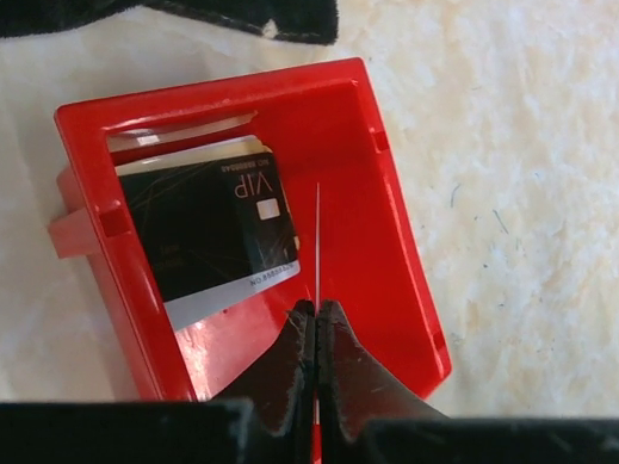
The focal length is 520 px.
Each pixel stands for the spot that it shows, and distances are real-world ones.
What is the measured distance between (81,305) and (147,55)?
11.5cm

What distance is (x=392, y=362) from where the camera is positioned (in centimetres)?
23.3

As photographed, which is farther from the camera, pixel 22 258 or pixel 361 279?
pixel 361 279

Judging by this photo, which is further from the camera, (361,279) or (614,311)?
(614,311)

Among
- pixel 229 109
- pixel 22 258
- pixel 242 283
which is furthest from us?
pixel 242 283

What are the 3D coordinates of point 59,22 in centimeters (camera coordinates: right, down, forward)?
(-9.7, -8.2, 20.3)

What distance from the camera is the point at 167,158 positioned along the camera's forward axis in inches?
8.45

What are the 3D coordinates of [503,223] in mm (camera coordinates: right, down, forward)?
(146, -6, 385)

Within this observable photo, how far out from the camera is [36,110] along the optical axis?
20.9cm

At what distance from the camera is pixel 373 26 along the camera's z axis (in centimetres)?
32.1

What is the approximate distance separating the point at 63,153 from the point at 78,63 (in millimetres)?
39

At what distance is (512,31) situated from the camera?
41.0 cm

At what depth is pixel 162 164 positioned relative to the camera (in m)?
0.213

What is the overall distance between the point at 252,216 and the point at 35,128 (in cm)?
9.4

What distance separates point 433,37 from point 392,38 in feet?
0.132

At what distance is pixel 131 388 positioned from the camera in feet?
0.725

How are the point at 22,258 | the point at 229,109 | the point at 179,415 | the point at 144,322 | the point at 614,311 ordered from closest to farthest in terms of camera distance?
the point at 179,415, the point at 144,322, the point at 229,109, the point at 22,258, the point at 614,311

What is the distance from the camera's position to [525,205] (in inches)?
15.84

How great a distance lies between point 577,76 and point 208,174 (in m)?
0.394

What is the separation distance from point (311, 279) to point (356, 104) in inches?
3.62

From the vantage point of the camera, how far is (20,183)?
20.4 centimetres

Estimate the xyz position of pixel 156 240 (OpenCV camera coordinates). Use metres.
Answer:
(-0.061, 0.003, 0.208)

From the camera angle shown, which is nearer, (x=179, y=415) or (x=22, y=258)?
(x=179, y=415)
